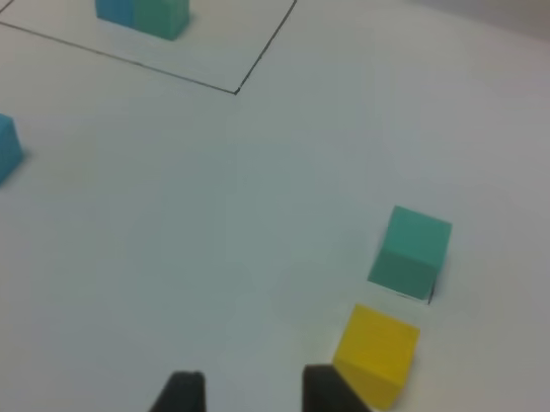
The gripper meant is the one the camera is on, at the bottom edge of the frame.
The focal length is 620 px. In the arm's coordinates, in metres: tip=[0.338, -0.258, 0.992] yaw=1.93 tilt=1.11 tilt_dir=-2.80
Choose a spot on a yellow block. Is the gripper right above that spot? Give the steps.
Yellow block: at (377, 354)
Spot straight below the gripper: below the picture
Error right in the picture ≈ 0.098 m
Error up in the picture ≈ 0.129 m
Picture right, in the arm's axes = (cos(yaw), sin(yaw)) = (cos(1.93), sin(1.93)) = (-0.352, 0.936)
Picture up, in the arm's axes = (-sin(yaw), cos(yaw)) = (-0.936, -0.352)
Move = error right * picture right + error up * picture up = 0.098 * (-0.352, 0.936) + 0.129 * (-0.936, -0.352) = (-0.155, 0.046) m
Target = tip + move = (0.338, -0.258) + (-0.155, 0.046) = (0.183, -0.212) m
Length of the move = sqrt((-0.155)^2 + 0.046^2) = 0.162 m
Lined up (within 0.02 m)? 0.162 >= 0.02, so no
